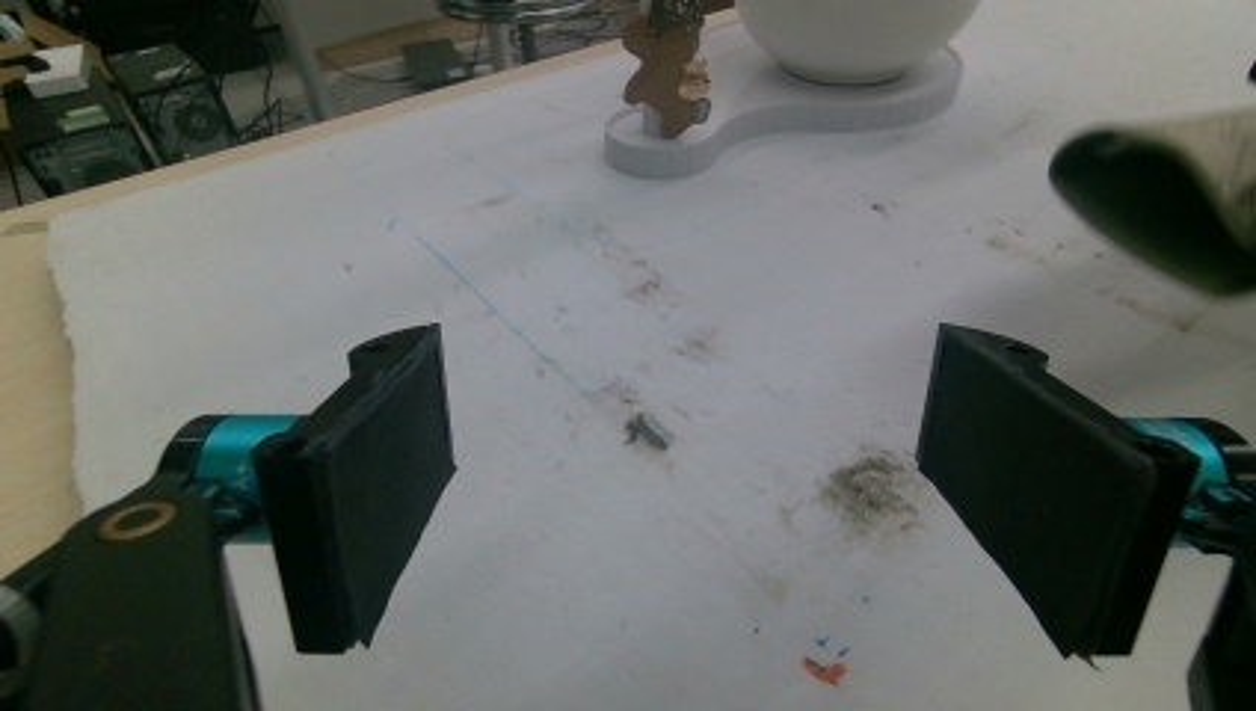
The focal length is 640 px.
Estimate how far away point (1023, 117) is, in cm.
36.0
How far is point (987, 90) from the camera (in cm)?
39.1
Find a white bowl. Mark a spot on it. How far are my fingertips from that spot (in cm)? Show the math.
Where the fingertips would meet: pixel (686, 392), depth: about 11.2 cm
White bowl: pixel (839, 39), depth: about 32.5 cm
Ahead = object depth - fingertip depth = 32.5 - 11.2 = 21.3 cm
Right of the fingertips: about 9.9 cm
Down from the fingertips: about -16.7 cm
Distance = sqrt(ahead^2 + right^2 + down^2) = sqrt(21.3^2 + 9.9^2 + (-16.7)^2) = 28.8 cm
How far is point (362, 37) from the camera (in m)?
1.962
